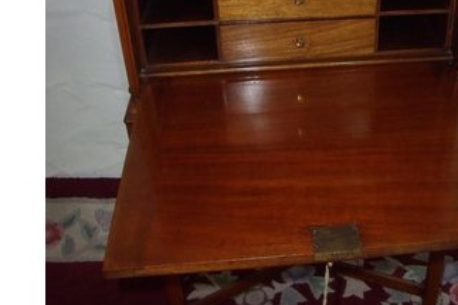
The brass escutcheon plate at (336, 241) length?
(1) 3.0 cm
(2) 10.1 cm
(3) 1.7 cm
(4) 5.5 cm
4

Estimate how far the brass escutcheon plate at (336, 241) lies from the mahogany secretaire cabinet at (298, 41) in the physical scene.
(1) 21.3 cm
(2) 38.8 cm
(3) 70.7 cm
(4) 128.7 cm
2

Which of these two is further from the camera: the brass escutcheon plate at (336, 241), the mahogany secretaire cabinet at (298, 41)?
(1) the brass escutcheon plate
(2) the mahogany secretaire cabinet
2

